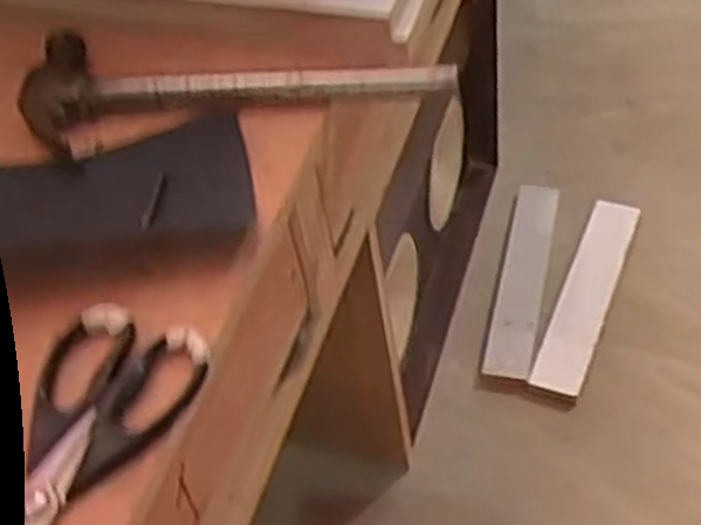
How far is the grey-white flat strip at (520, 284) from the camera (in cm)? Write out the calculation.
Edges: (542, 186), (502, 381)
Actual size parallel to the image plane ≈ 29.8 cm
Size in the image = sqrt((542 - 502)^2 + (381 - 186)^2) = 199 px
Focal length ≈ 930 px
Distance = focal length * actual size / size in the image = 930 * 29.8 / 199 = 139.3 cm
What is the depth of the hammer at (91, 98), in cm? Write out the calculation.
Edges: (43, 51), (456, 87)
Actual size parallel to the image plane ≈ 30.4 cm
Size in the image = sqrt((456 - 43)^2 + (87 - 51)^2) = 415 px
Distance = focal length * actual size / size in the image = 930 * 30.4 / 415 = 68.1 cm
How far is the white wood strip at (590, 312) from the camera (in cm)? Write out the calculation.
Edges: (620, 203), (552, 395)
Actual size parallel to the image plane ≈ 29.9 cm
Size in the image = sqrt((620 - 552)^2 + (395 - 203)^2) = 204 px
Distance = focal length * actual size / size in the image = 930 * 29.9 / 204 = 136.3 cm
